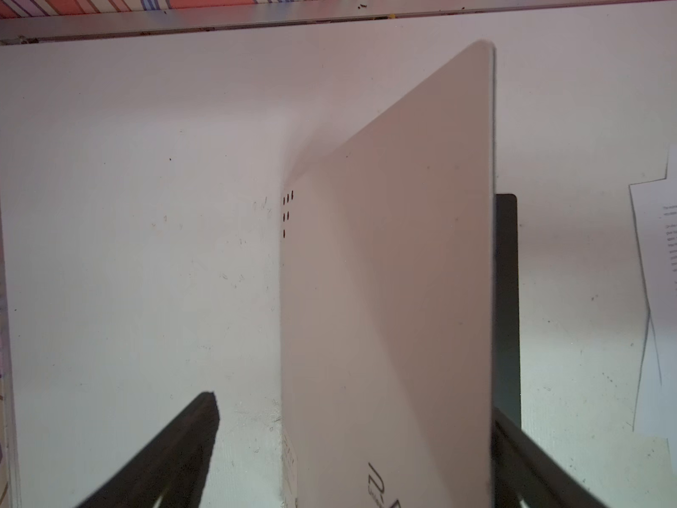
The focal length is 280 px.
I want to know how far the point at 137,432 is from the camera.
29.5 centimetres
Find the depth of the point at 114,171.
29.5 centimetres
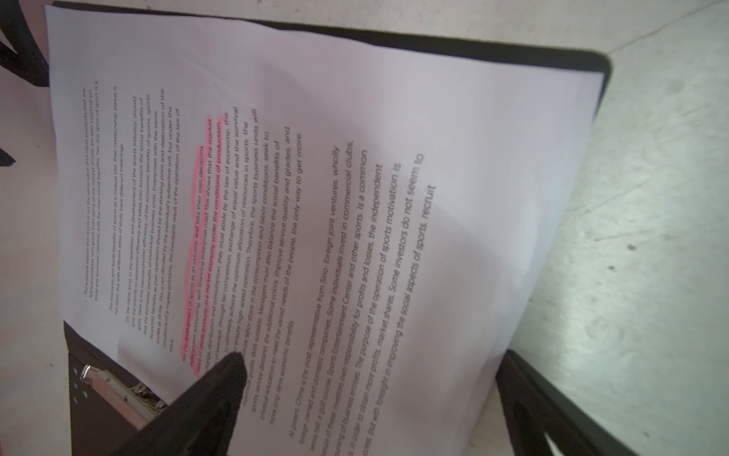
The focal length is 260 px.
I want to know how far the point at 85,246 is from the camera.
18.7 centimetres
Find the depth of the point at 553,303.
8.7 centimetres
